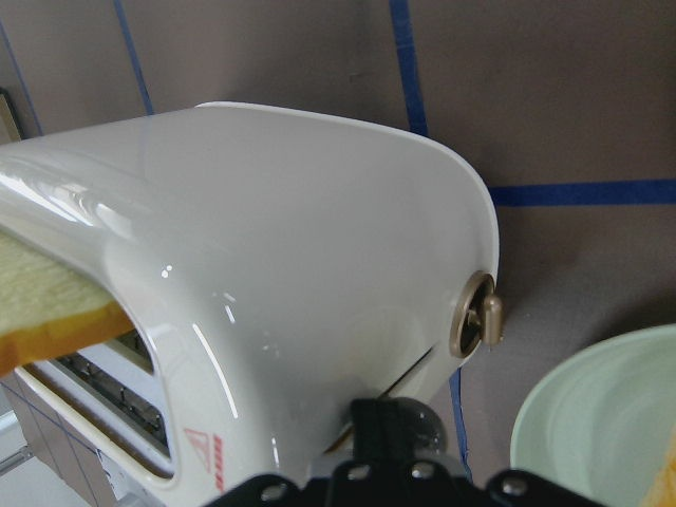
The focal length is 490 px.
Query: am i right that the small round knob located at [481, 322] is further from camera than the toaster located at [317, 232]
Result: Yes
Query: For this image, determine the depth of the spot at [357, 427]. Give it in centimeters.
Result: 14.1 centimeters
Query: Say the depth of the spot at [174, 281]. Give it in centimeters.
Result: 13.2 centimeters
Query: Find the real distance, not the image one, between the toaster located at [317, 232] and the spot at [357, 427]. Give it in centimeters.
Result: 6.1 centimeters
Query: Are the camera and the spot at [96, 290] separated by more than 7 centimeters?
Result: Yes
